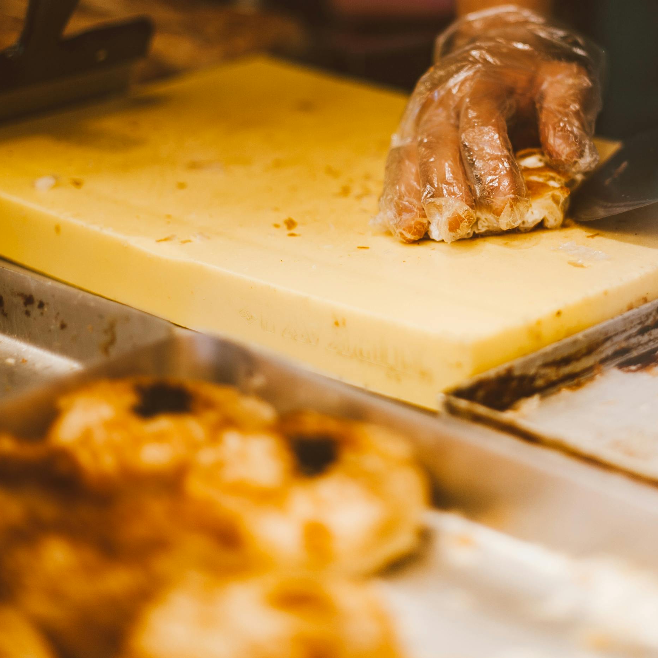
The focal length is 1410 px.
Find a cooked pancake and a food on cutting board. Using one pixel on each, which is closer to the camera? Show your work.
Cooked pancake: pixel (322, 495), depth ≈ 60.4 cm
Food on cutting board: pixel (484, 216), depth ≈ 81.0 cm
Depths: 60.4 < 81.0
Closer: cooked pancake
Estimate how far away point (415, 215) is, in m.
0.81
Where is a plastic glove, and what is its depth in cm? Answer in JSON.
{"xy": [487, 121], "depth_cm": 82.9}
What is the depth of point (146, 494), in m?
0.61
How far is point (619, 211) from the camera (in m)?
0.82
